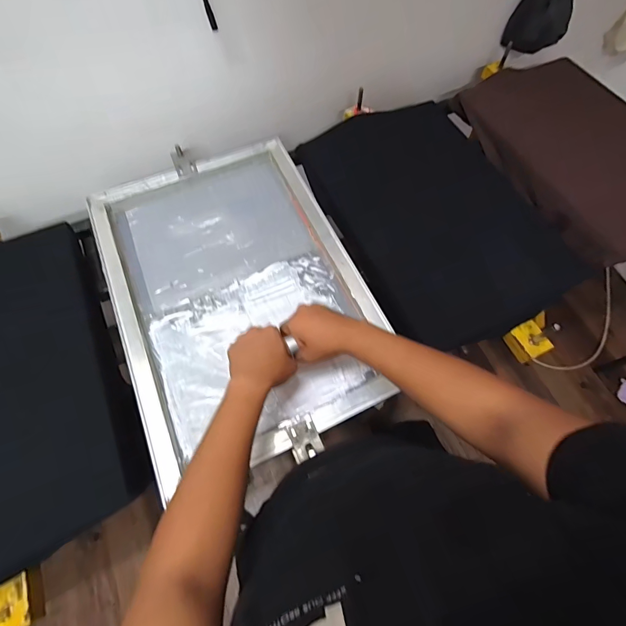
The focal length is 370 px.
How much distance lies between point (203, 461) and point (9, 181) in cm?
107.7

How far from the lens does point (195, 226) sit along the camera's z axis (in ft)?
2.677

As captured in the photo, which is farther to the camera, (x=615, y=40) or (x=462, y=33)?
(x=615, y=40)

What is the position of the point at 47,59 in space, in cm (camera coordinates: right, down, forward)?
(-67.1, -64.2, 89.5)

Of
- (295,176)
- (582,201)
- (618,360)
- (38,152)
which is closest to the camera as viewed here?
(295,176)

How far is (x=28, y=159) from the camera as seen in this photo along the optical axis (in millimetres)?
997

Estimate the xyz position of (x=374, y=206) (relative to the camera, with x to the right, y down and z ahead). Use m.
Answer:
(0.161, -0.284, 0.956)

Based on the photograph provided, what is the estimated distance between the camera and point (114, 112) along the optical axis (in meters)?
0.989

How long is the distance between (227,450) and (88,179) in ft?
3.369

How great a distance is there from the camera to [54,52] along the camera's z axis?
0.888 meters

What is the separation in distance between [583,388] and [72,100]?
2.074m

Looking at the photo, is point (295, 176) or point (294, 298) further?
point (295, 176)

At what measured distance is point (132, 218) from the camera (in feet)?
2.692

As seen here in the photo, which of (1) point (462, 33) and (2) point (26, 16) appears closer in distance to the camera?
(2) point (26, 16)

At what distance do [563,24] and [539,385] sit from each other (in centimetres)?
123.6

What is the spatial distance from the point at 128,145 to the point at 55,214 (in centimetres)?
29.8

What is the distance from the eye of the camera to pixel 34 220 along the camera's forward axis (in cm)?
107.5

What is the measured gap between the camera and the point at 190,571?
1.180ft

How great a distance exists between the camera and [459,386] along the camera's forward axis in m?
0.428

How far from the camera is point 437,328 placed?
0.981 m

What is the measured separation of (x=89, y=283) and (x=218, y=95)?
63.7cm

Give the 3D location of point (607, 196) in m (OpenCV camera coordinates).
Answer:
(0.912, -0.366, 1.117)

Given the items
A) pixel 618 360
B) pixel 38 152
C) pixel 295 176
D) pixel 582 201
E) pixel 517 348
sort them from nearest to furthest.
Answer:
pixel 517 348
pixel 295 176
pixel 38 152
pixel 582 201
pixel 618 360
